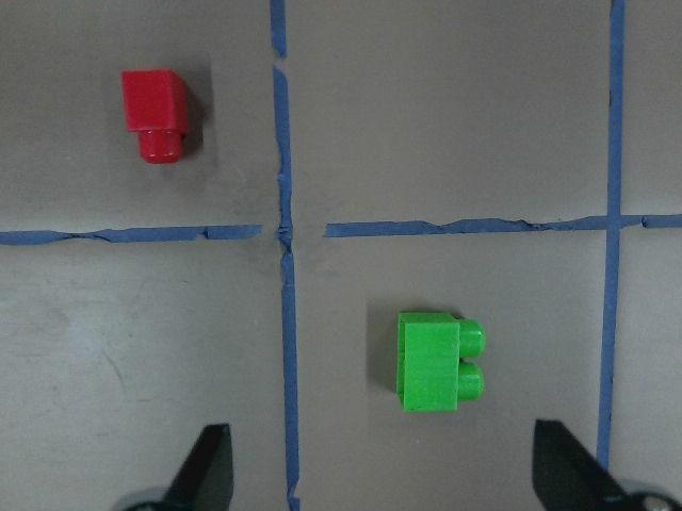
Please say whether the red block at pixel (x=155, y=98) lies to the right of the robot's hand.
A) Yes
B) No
B
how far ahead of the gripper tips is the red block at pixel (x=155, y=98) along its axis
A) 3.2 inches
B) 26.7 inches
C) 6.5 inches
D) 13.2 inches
C
